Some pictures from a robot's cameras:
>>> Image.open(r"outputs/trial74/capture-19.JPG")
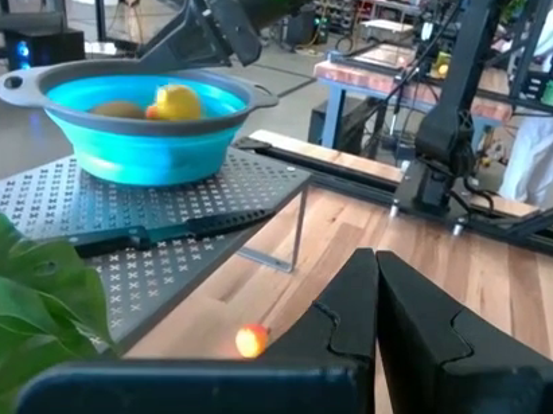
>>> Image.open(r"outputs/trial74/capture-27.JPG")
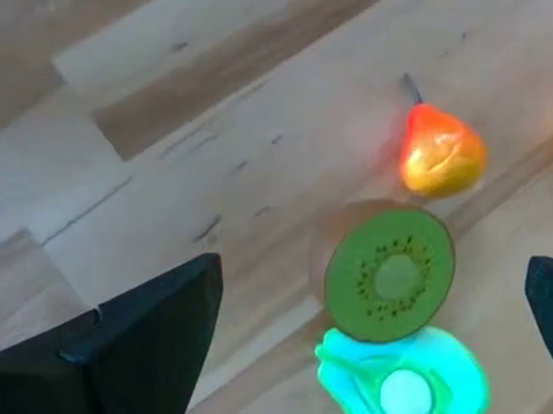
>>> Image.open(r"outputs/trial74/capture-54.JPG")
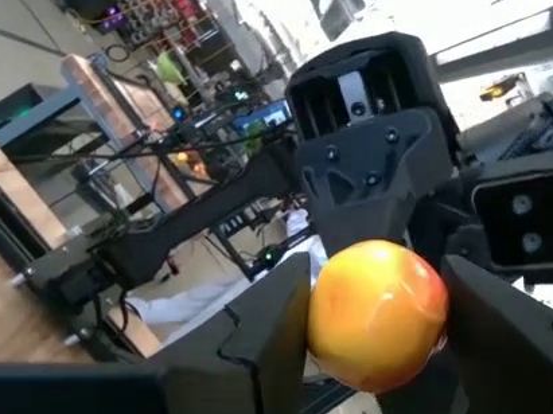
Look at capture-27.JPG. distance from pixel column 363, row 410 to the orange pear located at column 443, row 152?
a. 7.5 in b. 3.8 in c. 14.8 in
b. 3.8 in
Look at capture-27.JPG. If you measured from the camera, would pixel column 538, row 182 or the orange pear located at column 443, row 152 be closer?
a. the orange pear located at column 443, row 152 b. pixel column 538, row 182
a. the orange pear located at column 443, row 152
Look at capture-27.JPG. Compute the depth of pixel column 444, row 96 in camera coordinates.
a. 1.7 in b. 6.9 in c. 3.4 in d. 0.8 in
b. 6.9 in
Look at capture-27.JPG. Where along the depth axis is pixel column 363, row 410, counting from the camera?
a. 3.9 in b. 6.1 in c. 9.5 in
b. 6.1 in
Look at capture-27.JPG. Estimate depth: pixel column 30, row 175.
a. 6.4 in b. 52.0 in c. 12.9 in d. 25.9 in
a. 6.4 in
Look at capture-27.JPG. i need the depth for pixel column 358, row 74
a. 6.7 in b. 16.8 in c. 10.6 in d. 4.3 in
a. 6.7 in
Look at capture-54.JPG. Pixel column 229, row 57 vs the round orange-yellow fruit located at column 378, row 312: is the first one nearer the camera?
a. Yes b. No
b. No
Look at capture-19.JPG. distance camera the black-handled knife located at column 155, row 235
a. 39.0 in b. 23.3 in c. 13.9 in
c. 13.9 in
